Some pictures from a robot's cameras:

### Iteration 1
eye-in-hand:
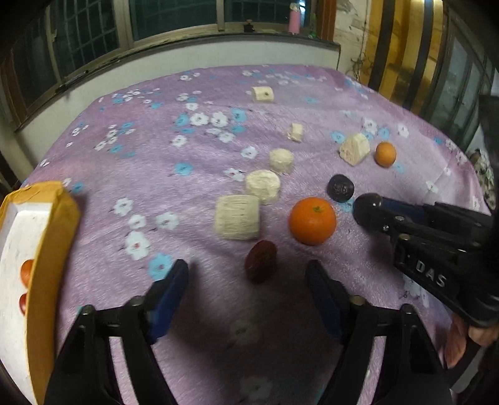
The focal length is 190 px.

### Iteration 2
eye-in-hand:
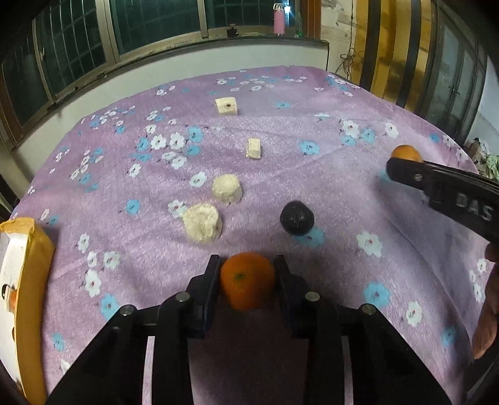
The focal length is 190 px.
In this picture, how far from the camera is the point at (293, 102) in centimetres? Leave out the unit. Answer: 26.3
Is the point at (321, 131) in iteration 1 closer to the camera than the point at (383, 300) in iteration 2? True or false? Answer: False.
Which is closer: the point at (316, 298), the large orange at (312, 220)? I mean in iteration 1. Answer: point at (316, 298)
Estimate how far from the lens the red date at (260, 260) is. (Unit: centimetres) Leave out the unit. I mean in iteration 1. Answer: 11.3
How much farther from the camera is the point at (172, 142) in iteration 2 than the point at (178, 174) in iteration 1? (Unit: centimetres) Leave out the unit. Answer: 4.1
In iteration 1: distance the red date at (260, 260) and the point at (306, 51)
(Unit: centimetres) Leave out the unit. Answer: 128.2
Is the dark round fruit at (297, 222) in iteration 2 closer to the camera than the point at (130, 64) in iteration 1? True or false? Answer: True.
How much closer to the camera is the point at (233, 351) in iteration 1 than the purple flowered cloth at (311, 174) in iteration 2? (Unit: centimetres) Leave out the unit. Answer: 8.0
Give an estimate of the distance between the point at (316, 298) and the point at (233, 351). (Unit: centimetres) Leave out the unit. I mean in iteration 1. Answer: 5.7
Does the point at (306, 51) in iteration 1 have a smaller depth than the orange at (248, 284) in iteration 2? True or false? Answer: False.
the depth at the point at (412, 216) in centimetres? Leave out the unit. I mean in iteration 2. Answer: 13.3
